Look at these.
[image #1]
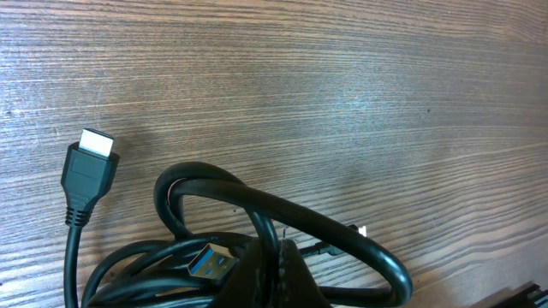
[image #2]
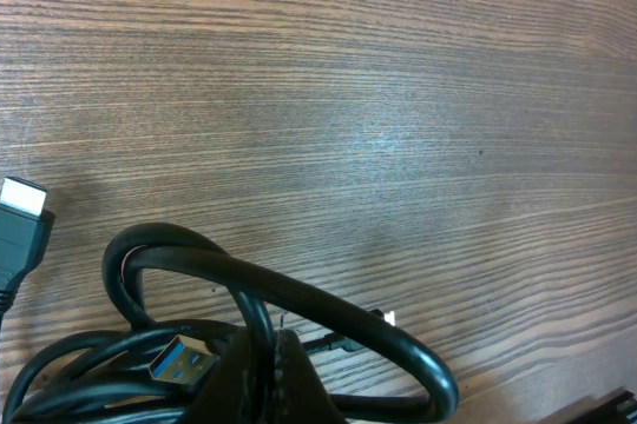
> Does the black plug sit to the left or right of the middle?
left
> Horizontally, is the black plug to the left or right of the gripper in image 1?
left
